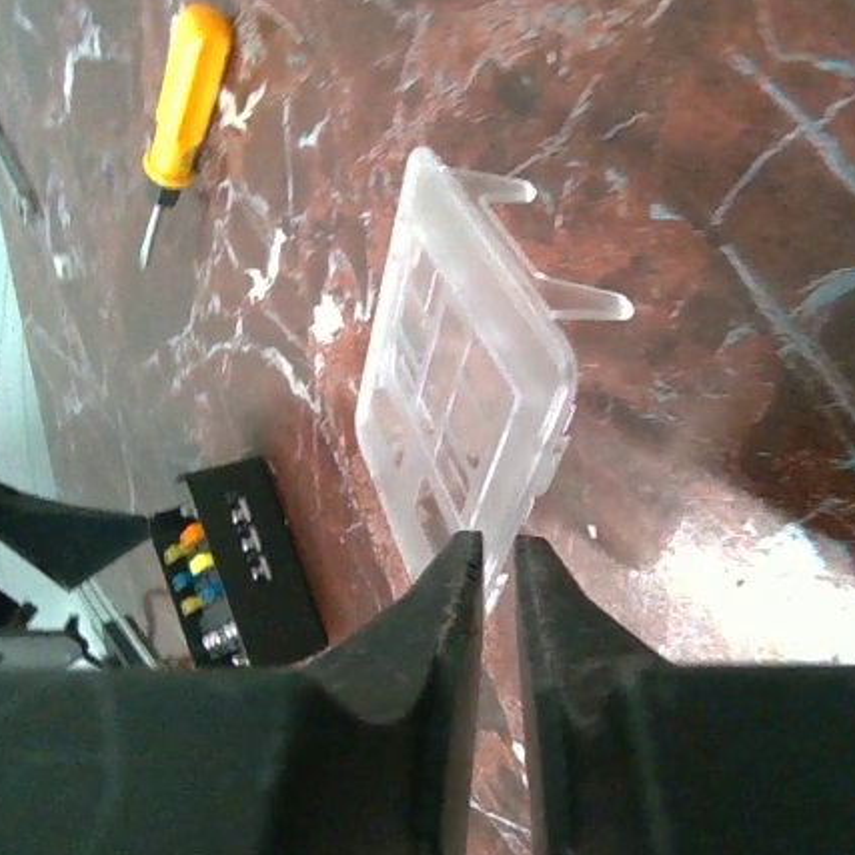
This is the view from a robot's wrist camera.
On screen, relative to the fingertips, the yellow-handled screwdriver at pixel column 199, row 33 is higher.
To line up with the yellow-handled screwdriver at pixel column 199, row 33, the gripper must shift left.
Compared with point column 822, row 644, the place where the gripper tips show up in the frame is higher.
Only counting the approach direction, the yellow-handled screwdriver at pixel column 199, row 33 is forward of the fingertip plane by 19 cm.
